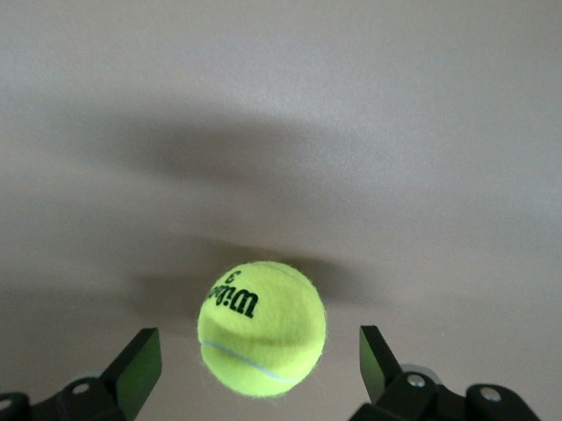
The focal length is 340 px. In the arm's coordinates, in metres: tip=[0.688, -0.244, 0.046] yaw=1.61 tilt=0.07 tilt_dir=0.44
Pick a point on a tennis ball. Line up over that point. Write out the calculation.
Tennis ball: pixel (262, 316)
Spot straight below the gripper: (260, 335)
Gap right in the image ≈ 0.002 m
Gap up in the image ≈ 0.013 m
Image right, in the arm's axes = (cos(yaw), sin(yaw)) = (cos(1.61), sin(1.61)) = (-0.039, 0.999)
Image up, in the arm's axes = (-sin(yaw), cos(yaw)) = (-0.999, -0.039)
Move = gap right × image right + gap up × image up = 0.002 × (-0.039, 0.999) + 0.013 × (-0.999, -0.039) = (-0.013, 0.001) m
Goal = tip + move = (0.688, -0.244) + (-0.013, 0.001) = (0.675, -0.243) m
Length of the move = √((-0.013)² + 0.001²) = 0.013 m
Lined up before moving (within 0.02 m)? 0.013 < 0.02, so yes
